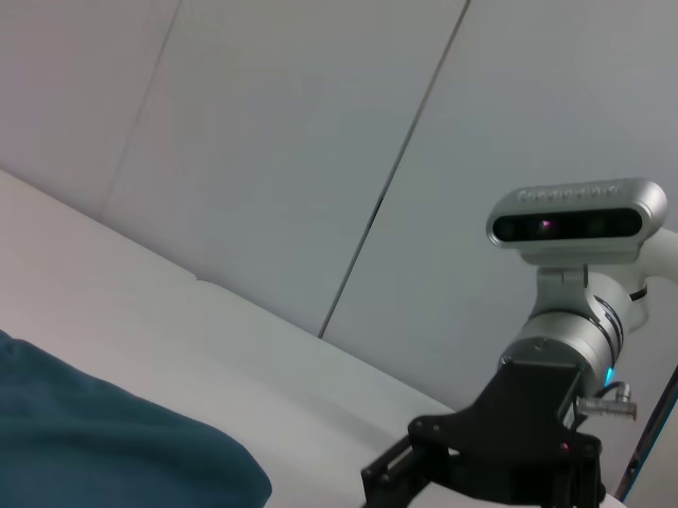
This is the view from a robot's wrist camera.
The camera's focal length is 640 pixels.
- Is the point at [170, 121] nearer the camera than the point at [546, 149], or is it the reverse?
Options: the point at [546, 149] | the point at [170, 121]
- the point at [546, 149]
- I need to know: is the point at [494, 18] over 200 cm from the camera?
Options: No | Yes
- No
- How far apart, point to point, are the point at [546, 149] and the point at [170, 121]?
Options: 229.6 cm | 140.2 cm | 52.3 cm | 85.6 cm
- 52.3 cm
